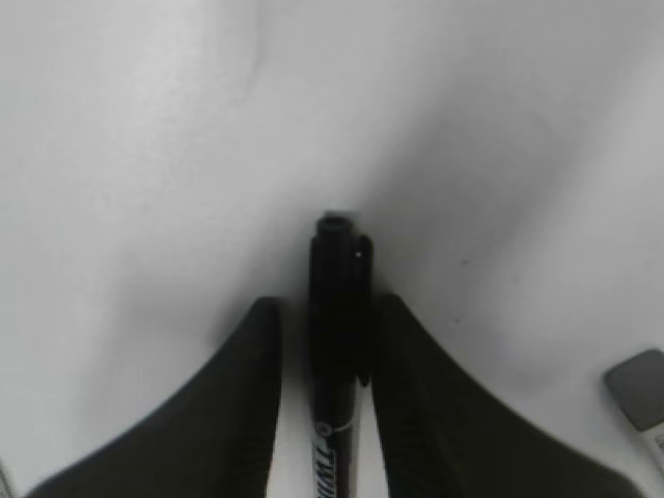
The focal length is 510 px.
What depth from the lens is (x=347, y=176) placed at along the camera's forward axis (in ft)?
0.328

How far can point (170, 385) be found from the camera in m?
0.120

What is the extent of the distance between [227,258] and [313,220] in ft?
0.066

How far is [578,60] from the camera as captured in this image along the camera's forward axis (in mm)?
92

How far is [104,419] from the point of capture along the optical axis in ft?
0.405

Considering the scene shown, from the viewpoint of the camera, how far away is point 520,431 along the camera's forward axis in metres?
0.069

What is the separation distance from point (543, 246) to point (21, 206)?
106mm

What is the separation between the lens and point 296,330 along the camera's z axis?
0.113 metres

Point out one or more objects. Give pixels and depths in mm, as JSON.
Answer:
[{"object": "pen", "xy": [334, 270], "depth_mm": 101}, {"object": "eraser", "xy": [643, 388], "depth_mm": 119}]

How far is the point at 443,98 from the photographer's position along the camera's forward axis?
9.4 cm

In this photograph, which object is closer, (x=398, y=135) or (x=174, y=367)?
(x=398, y=135)

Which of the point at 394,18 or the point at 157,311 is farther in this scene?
the point at 157,311

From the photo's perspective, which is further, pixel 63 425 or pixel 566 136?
pixel 63 425

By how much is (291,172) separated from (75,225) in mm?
45

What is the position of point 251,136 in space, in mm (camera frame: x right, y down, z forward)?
(-16, -18, 97)

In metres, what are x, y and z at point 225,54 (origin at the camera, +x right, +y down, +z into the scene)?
(-0.019, -0.031, 0.091)

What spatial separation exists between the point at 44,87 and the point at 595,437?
0.144m

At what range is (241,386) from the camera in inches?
3.20
